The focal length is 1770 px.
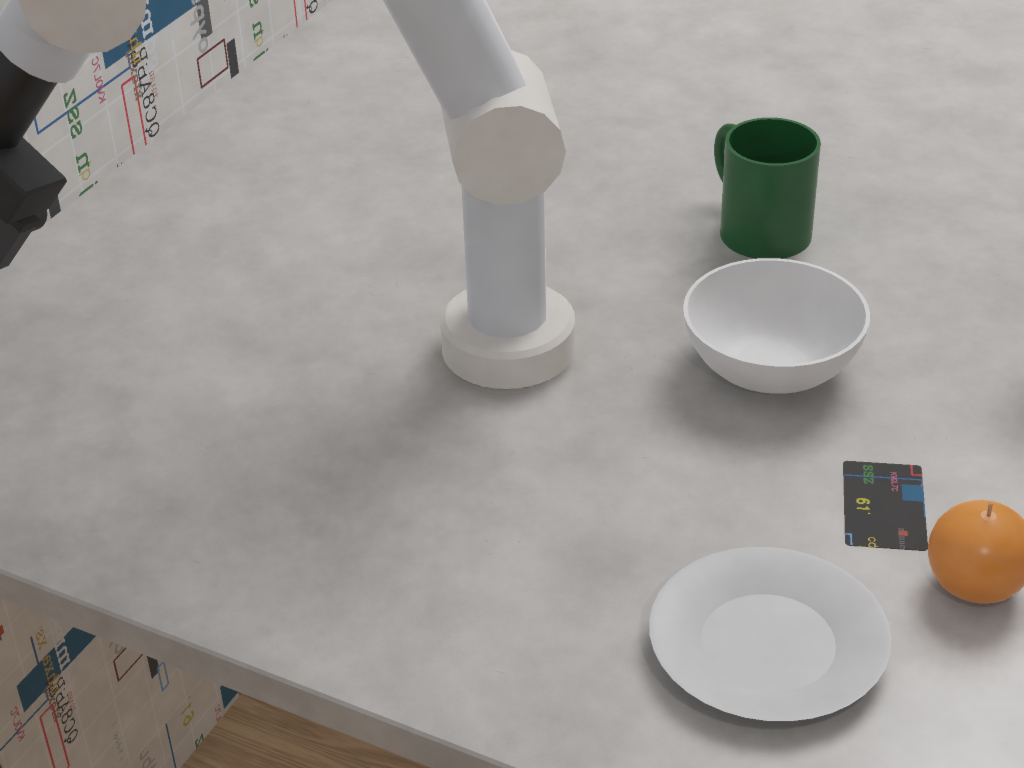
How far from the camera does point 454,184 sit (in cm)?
154.0

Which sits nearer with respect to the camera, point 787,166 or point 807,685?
point 807,685

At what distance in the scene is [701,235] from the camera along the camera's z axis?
57.77 inches

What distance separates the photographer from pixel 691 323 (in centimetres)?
131.0

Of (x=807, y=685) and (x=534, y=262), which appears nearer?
(x=807, y=685)

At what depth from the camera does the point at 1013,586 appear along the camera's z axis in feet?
3.600

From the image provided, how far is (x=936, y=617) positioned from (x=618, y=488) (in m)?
0.233

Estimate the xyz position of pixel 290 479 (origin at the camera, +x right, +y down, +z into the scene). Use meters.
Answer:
(-0.155, 0.067, 1.238)

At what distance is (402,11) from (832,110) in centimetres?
60.6

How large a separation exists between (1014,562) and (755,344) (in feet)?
1.028

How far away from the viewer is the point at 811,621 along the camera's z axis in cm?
111.2

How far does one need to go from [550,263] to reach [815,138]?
23.4 cm

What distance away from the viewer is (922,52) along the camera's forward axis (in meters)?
1.709

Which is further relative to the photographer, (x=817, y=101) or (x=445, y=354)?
(x=817, y=101)

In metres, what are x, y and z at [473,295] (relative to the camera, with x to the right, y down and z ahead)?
(-0.028, -0.065, 1.295)

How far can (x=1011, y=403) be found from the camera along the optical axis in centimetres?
128.4

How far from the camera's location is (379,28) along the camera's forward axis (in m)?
1.777
